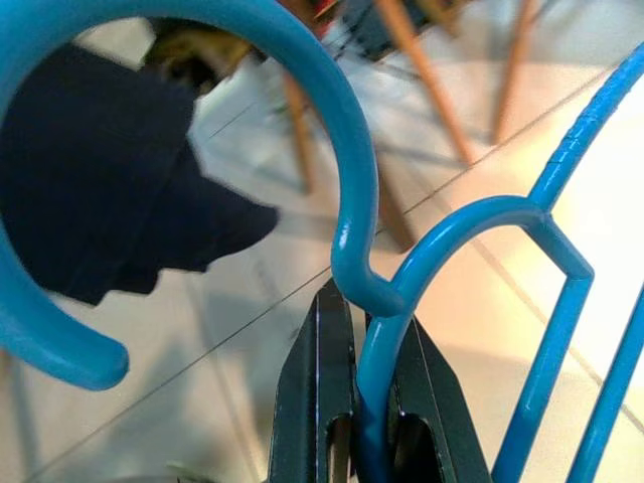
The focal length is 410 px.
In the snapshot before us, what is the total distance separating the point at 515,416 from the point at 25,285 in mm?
120

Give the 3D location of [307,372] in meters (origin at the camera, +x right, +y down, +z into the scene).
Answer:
(-0.003, 0.024, 0.072)

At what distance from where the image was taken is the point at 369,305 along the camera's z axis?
0.221 feet

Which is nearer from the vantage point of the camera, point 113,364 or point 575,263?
point 113,364

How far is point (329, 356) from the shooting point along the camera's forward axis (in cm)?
7.5

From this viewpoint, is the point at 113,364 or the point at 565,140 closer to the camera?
the point at 113,364

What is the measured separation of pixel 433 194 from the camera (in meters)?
0.866

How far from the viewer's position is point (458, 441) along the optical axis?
6.3 centimetres

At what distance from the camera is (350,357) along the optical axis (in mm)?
75

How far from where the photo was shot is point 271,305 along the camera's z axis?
0.939 m

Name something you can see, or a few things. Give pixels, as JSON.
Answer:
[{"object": "blue plastic hanger", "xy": [354, 202]}]

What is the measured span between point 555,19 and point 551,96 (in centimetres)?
21.0

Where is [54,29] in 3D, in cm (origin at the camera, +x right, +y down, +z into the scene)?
(-3.4, -2.7, 5.2)

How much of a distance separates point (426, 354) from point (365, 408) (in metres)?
0.016

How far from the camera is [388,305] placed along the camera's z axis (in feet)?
0.226

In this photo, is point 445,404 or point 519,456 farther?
point 519,456

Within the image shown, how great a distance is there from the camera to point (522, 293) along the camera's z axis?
711 millimetres
